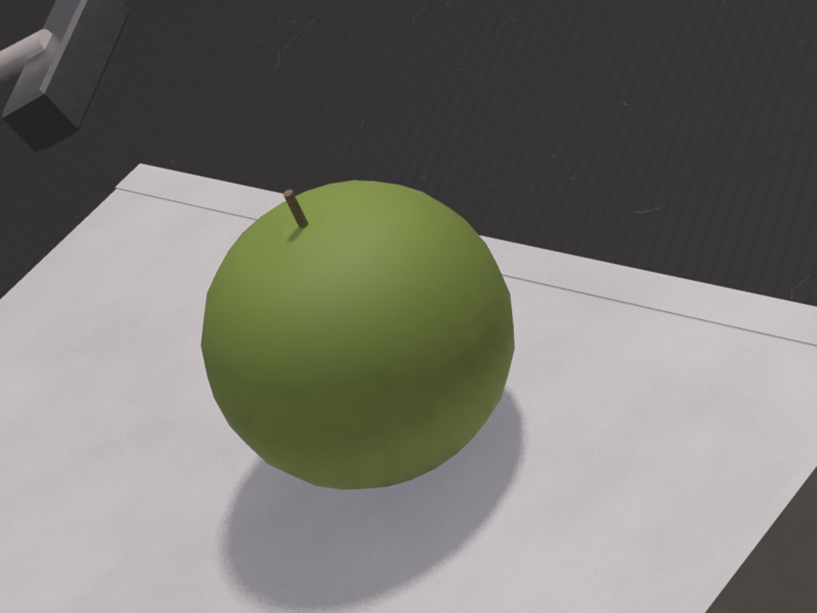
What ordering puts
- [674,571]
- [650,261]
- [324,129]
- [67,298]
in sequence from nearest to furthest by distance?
1. [674,571]
2. [67,298]
3. [650,261]
4. [324,129]

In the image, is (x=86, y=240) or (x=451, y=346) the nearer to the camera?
(x=451, y=346)

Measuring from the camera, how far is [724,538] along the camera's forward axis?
553mm

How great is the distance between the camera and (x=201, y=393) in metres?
0.672

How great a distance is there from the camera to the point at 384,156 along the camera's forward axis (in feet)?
4.614

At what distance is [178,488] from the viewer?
643 mm

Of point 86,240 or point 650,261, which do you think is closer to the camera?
point 86,240

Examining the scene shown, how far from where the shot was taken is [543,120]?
1.375 metres

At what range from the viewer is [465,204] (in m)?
1.338

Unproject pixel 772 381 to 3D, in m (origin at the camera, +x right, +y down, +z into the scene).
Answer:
(0.090, 0.019, 0.589)

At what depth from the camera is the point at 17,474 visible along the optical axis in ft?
2.213

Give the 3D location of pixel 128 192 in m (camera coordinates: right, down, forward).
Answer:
(-0.090, -0.037, 0.772)

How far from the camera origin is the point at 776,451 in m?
0.569

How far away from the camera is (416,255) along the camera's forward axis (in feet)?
1.879

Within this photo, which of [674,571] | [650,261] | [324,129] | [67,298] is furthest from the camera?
[324,129]

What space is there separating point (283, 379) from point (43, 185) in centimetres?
98.5

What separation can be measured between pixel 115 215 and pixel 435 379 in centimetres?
22.3

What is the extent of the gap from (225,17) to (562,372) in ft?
3.372

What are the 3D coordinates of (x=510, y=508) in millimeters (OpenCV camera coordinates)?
(25, 50, 588)

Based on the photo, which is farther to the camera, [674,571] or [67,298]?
[67,298]

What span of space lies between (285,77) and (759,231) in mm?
409

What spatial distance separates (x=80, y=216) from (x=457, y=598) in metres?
0.944

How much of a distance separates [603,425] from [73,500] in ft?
0.504
